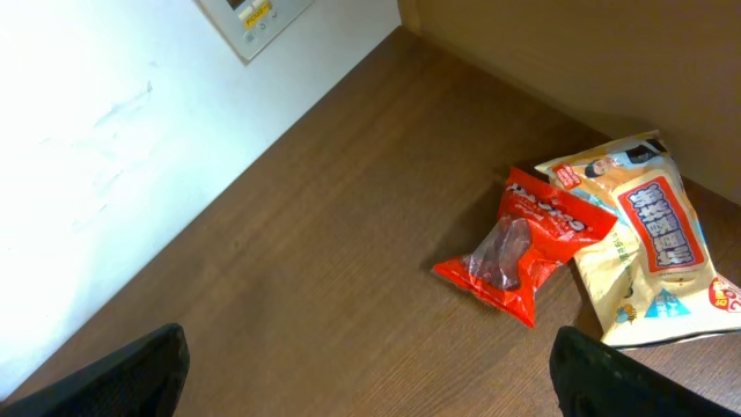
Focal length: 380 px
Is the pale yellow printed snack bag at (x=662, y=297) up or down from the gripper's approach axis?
down
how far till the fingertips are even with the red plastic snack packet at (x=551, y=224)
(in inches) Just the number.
9.8
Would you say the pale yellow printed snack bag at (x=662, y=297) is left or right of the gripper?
right
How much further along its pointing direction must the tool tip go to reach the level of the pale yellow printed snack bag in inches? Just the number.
7.4
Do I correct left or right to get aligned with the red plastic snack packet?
right
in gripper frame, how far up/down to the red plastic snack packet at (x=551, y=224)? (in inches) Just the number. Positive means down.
3.6
